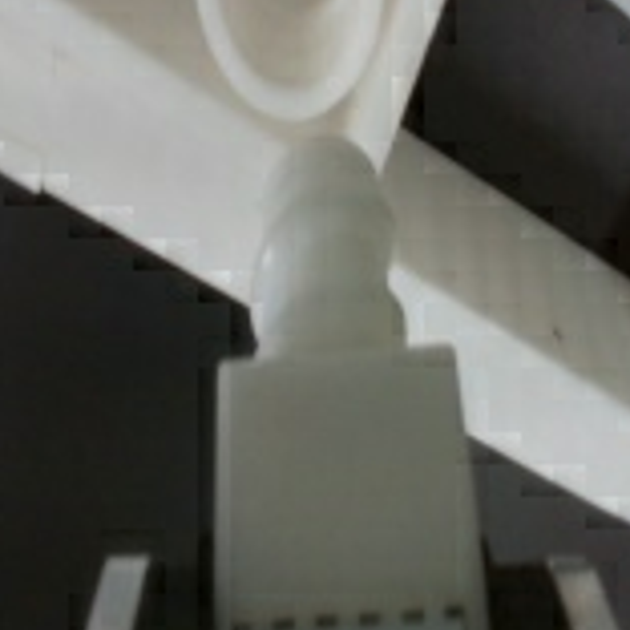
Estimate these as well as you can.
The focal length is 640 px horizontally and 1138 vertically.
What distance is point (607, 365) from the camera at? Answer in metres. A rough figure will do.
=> 0.16 m
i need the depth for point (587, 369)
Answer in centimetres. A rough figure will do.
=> 15 cm
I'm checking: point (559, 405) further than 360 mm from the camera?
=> no
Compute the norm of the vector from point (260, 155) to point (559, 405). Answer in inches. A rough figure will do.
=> 3 in
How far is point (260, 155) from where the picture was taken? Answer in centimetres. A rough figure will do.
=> 13 cm
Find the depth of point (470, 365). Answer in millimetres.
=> 148 mm
